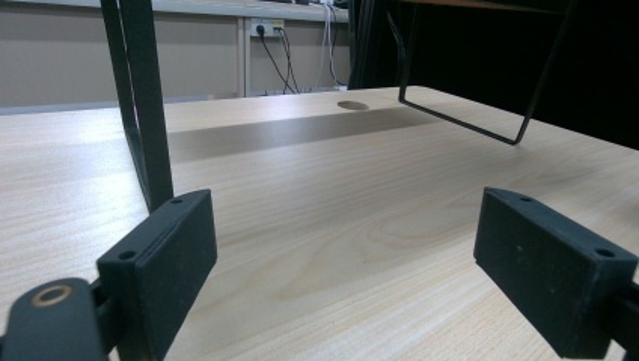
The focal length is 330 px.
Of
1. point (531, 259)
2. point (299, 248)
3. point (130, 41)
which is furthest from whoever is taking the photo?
point (299, 248)

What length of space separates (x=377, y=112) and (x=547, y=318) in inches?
21.61

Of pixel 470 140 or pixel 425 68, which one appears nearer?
pixel 470 140

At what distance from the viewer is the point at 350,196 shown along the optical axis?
12.50 inches

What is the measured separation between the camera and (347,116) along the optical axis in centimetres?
55.5

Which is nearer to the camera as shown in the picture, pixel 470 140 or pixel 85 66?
pixel 470 140

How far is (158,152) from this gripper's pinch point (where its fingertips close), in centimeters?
11.6

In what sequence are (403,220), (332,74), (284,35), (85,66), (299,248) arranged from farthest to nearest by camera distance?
(332,74) > (284,35) > (85,66) > (403,220) > (299,248)

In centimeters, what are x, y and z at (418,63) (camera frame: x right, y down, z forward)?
(36.7, -43.7, 121.6)

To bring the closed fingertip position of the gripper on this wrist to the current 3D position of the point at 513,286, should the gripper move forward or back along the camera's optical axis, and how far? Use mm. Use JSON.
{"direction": "back", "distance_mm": 26}

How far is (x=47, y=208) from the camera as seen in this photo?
0.25m

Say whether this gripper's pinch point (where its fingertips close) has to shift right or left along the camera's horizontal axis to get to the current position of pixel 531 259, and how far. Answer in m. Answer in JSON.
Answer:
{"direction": "right", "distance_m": 0.043}

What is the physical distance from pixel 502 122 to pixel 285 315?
1.972ft

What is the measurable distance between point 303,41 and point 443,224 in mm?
1437

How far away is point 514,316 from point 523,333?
0.038 ft

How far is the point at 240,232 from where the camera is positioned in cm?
25.3

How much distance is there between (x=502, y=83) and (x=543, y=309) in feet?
3.38

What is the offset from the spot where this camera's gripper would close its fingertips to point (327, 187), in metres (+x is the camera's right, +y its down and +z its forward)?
(-0.001, -0.001, 0.216)

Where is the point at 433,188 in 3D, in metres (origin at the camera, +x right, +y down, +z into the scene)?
(0.122, 0.008, 0.350)

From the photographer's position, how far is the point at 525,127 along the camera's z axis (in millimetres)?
490

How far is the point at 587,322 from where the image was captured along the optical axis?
2.70 inches

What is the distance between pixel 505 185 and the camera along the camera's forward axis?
1.224 ft

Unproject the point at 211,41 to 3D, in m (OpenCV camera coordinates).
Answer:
(-0.416, -0.540, 1.257)

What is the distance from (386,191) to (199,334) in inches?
8.63

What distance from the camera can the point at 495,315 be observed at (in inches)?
8.03

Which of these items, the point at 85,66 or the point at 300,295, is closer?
the point at 300,295

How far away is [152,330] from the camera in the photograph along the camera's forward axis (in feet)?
0.21
